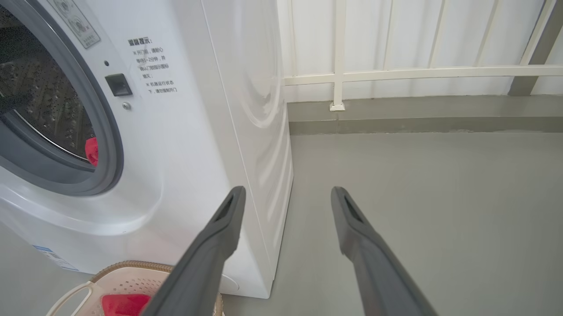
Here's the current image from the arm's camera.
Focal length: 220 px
Of the spot at pixel <316, 210> and the white railing near <396, 72>, the one in front from the camera's view is the spot at pixel <316, 210>.
Of the spot at pixel <308, 188> and the spot at pixel <374, 68>, the one in front from the camera's view is the spot at pixel <308, 188>.
Of the spot at pixel <279, 112> and the spot at pixel <376, 62>, the one in front from the camera's view is the spot at pixel <279, 112>.
Of the spot at pixel <314, 160> and the spot at pixel <254, 64>, the one in front from the camera's view is the spot at pixel <254, 64>.
As the crow flies, the white railing near <396, 72> to the spot at pixel <376, 62> is 113 mm.
The distance from the spot at pixel <374, 68> to the spot at pixel <314, 160> is 593 mm.
The direct distance between the spot at pixel <279, 112> and the spot at pixel <254, 64> works out to 212 mm.
